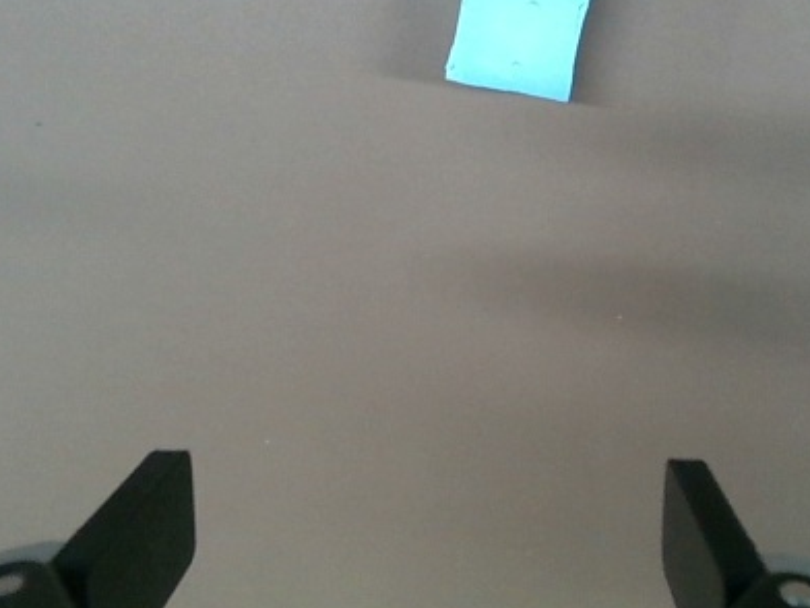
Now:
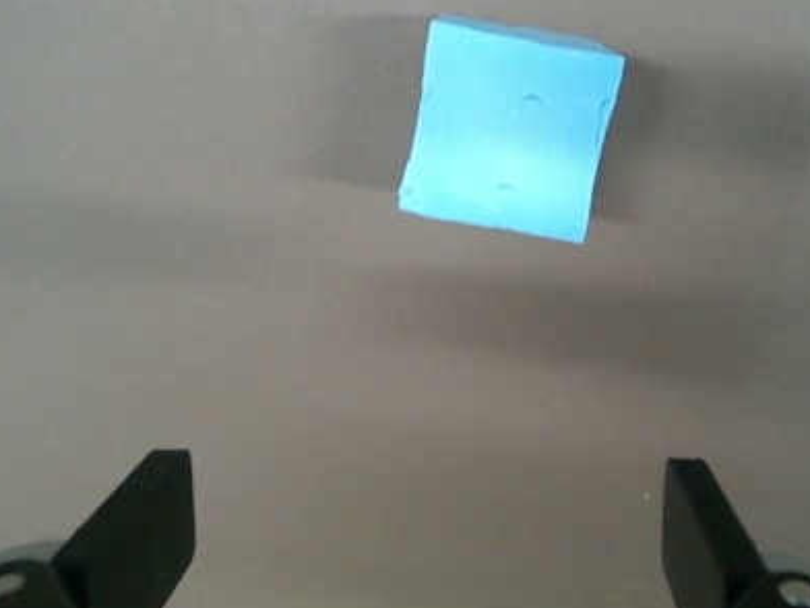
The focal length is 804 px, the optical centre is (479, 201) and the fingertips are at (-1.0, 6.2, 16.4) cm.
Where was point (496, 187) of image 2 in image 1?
[510, 63]
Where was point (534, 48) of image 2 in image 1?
out of view
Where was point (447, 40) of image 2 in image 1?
out of view
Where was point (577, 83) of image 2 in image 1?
out of view
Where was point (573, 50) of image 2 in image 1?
out of view
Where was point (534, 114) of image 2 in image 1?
[534, 14]
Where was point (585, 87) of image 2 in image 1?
out of view
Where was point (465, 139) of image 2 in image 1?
[490, 31]
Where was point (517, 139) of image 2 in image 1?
[524, 31]
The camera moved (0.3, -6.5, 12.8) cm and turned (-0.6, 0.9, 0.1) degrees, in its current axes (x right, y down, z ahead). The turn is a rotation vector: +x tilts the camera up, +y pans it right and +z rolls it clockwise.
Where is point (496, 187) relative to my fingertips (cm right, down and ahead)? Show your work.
Match in image 1: (510, 63)
Lens distortion: small
Without the rotation = (510, 63) rotated by (0.6, -0.9, -0.1) degrees = (497, 54)
Shift in y = 54 - 187 = -133 px
Pixels from centre = 54 - 201 = -147 px
Depth = (focal length · move down - pixels from centre · move ahead) / shift = (804 · (-6.5) - (-147) · 12.8) / (-133) = (-5226 - (-1881.6)) / (-133) = -3344.4 / (-133) = 25.1 cm
Right of the camera = (x - centre x) · depth / focal length = (496 - 479) · 25.1 / 804 = 0.5 cm
Down from the camera = (y - centre y) · depth / focal length = (187 - 201) · 25.1 / 804 = -0.4 cm
From the fingertips = (right, down, depth) - fingertips = (0.5, -0.4, 25.1) - (-1.0, 6.2, 16.4) = (1.5, -6.6, 8.7) cm
Is that point where the fingertips would close? no
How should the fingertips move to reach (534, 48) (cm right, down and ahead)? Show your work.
Match in image 1: out of view, so can't triangulate
Depth by eye ≈ 24.3 cm
Right of the camera = (x - centre x) · depth / focal length = (534 - 479) · 24.3 / 804 = 1.7 cm
Down from the camera = (y - centre y) · depth / focal length = (48 - 201) · 24.3 / 804 = -4.6 cm
From the fingertips = (right, down, depth) - fingertips = (1.7, -4.6, 24.3) - (-1.0, 6.2, 16.4) = (2.7, -10.8, 7.9) cm
Is that point where the fingertips would close? no
